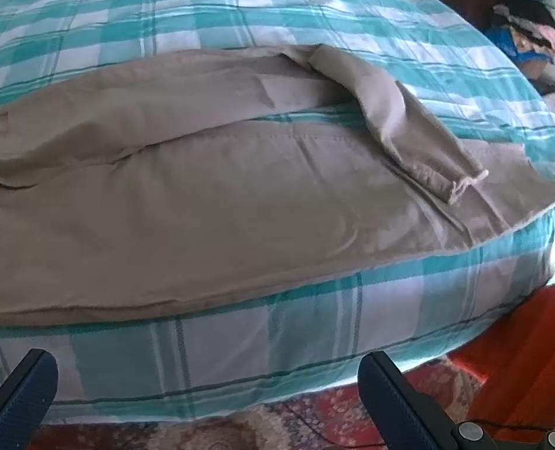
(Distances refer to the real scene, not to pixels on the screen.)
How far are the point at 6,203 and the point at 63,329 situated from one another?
0.594ft

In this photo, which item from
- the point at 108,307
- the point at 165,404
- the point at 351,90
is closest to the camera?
the point at 108,307

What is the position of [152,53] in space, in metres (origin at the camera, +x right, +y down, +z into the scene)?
(-0.197, -0.295, 0.537)

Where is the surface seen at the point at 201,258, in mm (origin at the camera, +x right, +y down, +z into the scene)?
(-69, 30, 322)

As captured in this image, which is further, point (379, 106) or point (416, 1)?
point (416, 1)

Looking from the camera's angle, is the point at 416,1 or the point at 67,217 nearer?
the point at 67,217

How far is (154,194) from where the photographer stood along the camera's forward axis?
37.2cm

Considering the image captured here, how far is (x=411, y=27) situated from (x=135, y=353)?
88.5 cm

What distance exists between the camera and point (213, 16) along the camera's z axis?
0.620 meters

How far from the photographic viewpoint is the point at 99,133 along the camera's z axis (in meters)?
0.384

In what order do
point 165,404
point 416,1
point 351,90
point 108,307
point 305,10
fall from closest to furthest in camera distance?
point 108,307
point 165,404
point 351,90
point 305,10
point 416,1

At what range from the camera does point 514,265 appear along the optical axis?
407mm

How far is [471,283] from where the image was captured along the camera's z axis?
1.257ft

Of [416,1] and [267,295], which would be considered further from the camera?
[416,1]

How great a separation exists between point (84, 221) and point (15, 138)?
7.57 inches

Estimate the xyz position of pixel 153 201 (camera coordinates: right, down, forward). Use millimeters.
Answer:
(-130, -26, 366)

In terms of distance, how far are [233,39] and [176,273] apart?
0.464 metres

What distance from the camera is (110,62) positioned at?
1.685 feet

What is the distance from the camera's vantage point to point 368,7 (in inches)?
30.08

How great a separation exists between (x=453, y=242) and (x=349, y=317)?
0.147 metres

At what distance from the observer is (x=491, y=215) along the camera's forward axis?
403mm

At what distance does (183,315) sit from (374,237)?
0.640 feet

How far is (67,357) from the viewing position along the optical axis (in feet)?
0.861
